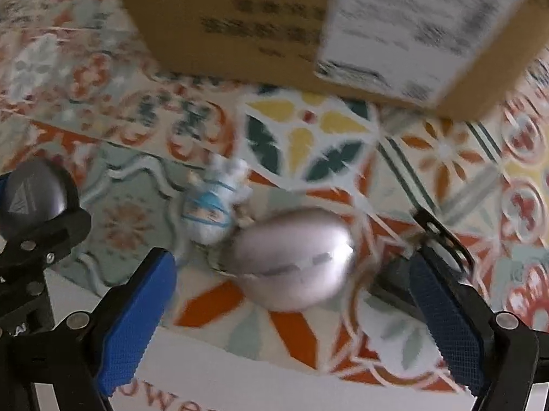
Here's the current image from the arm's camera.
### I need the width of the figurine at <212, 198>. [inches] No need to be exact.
approximately 1 in

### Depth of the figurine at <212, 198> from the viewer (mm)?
approximately 175 mm

